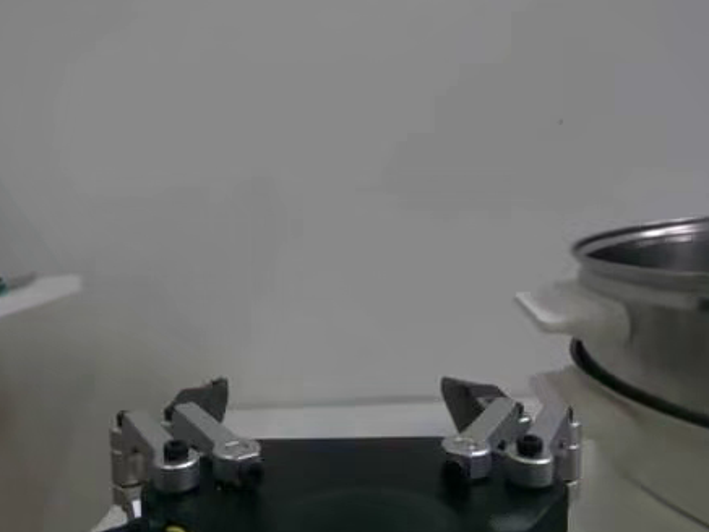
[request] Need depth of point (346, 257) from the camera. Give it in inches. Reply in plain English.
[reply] Point (346, 257) sits 26.3 inches from the camera.
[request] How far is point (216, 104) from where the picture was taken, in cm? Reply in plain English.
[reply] Relative to the camera, point (216, 104) sits at a depth of 65.1 centimetres.
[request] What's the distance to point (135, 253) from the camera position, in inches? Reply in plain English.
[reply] The z-distance from the camera to point (135, 253) is 27.1 inches.
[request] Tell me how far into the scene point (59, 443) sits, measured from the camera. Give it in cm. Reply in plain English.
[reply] The camera is separated from point (59, 443) by 73.7 centimetres.
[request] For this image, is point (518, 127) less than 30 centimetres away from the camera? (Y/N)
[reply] N
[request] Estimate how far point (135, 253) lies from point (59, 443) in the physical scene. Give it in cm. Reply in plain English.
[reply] The distance from point (59, 443) to point (135, 253) is 31.0 centimetres.
